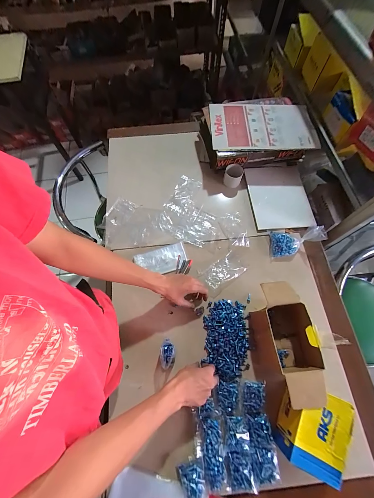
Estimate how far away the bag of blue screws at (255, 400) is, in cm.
52.0
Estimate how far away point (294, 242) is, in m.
0.631
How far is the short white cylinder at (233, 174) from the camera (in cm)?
73.2
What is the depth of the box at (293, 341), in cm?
52.9
